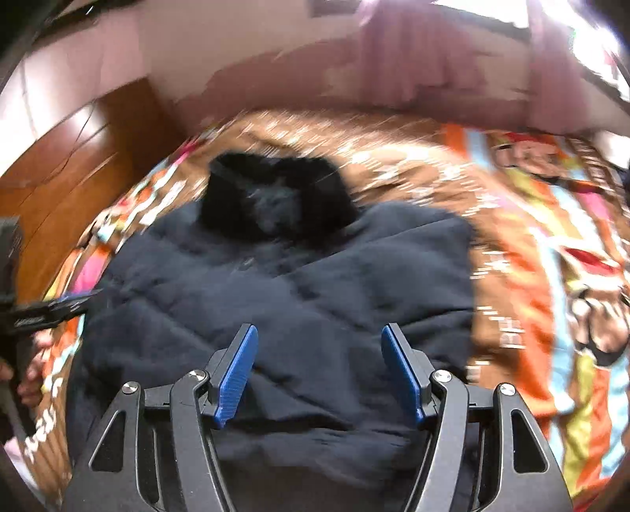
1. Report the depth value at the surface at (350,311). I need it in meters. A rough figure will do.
about 0.19 m
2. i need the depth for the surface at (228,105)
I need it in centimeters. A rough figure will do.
about 93 cm
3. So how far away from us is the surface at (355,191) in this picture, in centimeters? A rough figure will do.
about 36 cm
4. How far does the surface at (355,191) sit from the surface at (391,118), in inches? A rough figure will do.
about 21 in
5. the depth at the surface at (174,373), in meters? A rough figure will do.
about 0.14 m
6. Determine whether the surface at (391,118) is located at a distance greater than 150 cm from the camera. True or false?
false
